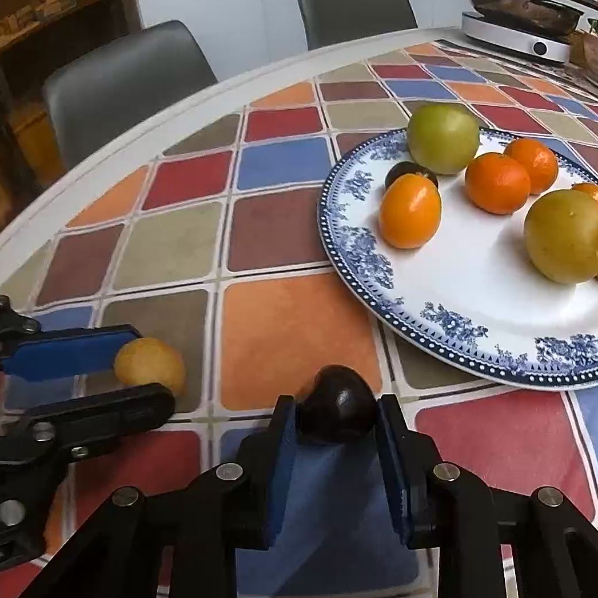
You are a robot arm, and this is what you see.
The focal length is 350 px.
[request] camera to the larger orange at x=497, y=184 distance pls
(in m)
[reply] 0.18
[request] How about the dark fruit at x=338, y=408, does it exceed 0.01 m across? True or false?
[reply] True
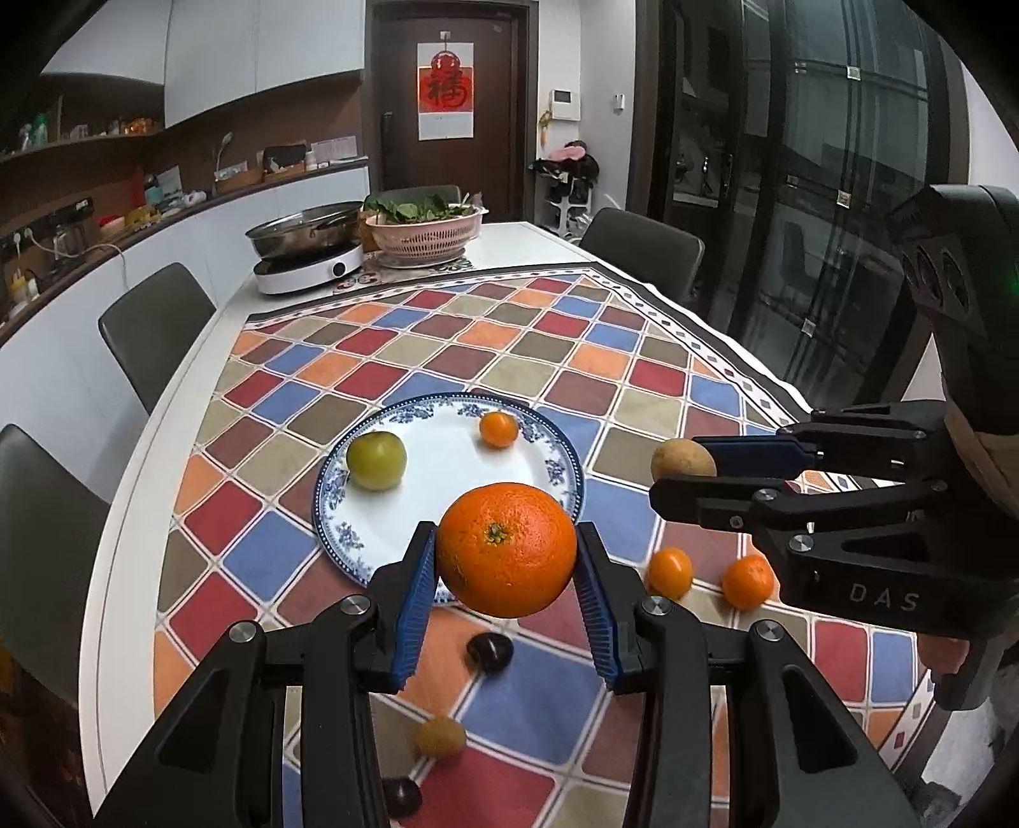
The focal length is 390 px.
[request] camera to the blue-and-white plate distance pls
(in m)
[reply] 0.27
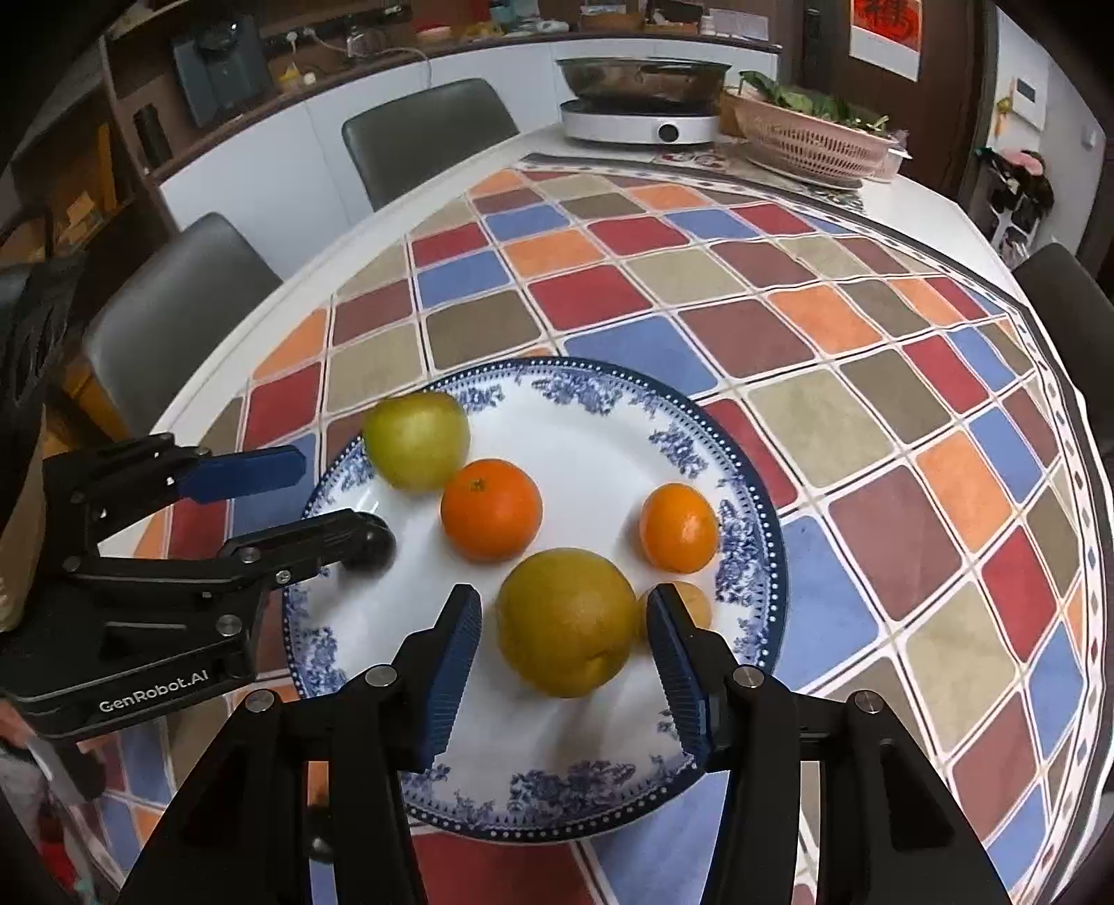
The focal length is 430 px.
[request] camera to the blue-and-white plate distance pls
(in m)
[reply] 0.13
